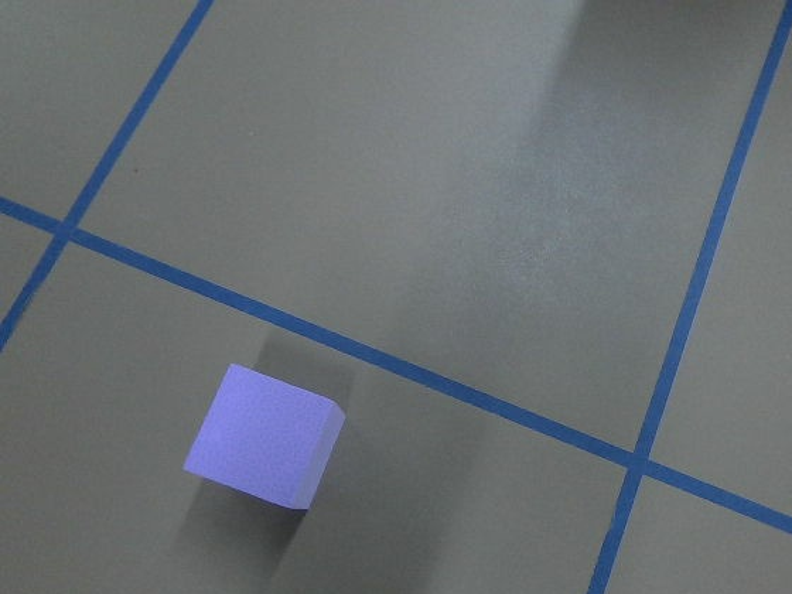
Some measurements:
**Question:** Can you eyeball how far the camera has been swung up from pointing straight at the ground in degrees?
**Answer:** 18

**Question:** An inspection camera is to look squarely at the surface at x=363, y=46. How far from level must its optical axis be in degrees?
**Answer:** 90

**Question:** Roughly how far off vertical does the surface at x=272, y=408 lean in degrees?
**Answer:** 89

